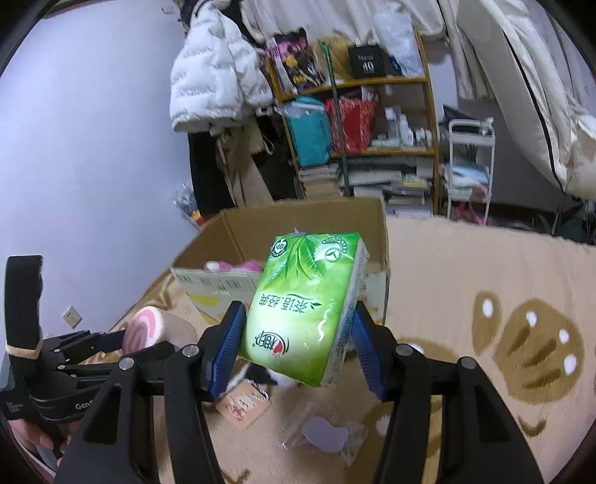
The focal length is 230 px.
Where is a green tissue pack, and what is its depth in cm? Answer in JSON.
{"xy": [298, 323], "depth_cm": 9.8}
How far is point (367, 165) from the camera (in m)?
1.019
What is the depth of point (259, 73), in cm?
78.5
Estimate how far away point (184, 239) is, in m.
1.259
